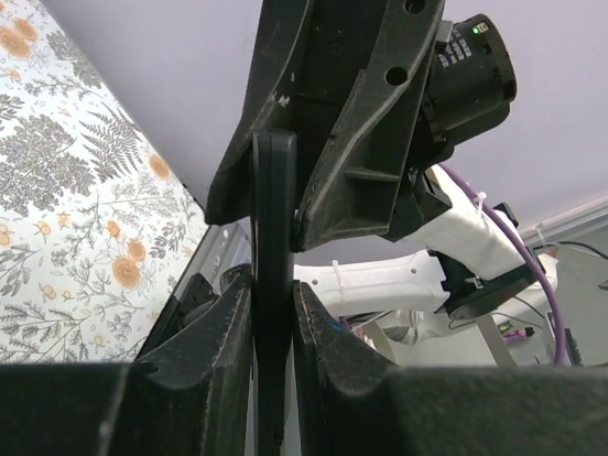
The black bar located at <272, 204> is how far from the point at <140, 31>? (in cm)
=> 62.7
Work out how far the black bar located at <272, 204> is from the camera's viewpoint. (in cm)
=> 11.8
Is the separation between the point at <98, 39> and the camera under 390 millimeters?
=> no
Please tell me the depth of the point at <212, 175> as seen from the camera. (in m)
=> 0.731
